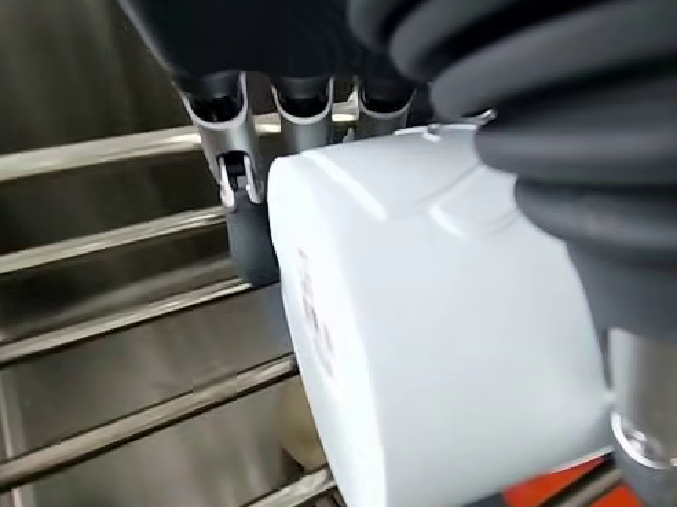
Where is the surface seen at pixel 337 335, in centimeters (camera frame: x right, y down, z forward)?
(0.0, 1.4, 7.1)

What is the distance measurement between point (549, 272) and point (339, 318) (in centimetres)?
3.5

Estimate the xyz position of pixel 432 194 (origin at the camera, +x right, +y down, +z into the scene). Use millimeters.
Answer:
(16, -10, 72)

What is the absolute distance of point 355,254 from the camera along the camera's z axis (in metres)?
0.066

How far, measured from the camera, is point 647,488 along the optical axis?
0.241 ft

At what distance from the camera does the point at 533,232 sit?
0.226 ft

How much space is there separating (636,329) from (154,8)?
0.291 feet

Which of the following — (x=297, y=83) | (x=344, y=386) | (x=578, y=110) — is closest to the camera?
(x=578, y=110)

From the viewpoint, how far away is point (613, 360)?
2.66 inches

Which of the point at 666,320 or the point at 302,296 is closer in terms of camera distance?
the point at 666,320

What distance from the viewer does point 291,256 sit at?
0.091m

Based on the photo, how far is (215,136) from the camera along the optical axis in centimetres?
12.8

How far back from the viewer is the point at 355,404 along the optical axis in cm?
7.1

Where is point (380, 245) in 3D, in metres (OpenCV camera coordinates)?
(0.007, -0.001, 0.067)

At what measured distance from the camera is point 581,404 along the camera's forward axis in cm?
7.0

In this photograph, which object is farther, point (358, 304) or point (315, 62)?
point (315, 62)

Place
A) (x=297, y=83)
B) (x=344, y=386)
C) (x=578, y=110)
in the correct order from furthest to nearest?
(x=297, y=83) > (x=344, y=386) > (x=578, y=110)

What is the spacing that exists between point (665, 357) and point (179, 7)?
0.092 metres

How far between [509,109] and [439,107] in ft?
0.052

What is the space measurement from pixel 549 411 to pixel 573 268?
0.080 ft

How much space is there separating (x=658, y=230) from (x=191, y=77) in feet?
0.293

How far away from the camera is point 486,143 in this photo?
0.068 m

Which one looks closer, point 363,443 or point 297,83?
point 363,443
